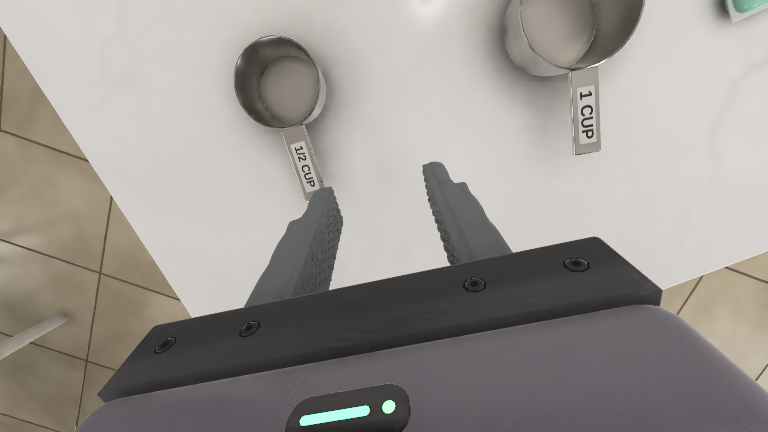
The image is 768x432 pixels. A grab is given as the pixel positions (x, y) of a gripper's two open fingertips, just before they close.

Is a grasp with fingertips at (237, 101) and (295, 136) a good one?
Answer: Yes

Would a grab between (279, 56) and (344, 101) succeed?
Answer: No

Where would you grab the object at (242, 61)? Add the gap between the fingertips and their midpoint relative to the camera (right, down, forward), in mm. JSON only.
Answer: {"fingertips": [[255, 126], [313, 39]], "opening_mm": 88, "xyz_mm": [-86, -112, 276]}

